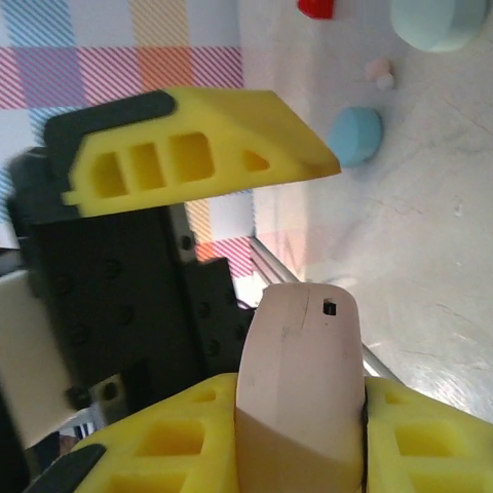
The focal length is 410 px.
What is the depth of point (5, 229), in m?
0.66
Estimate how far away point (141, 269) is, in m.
0.14
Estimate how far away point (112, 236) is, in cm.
13.1
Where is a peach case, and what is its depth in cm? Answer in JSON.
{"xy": [299, 359], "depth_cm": 8.4}
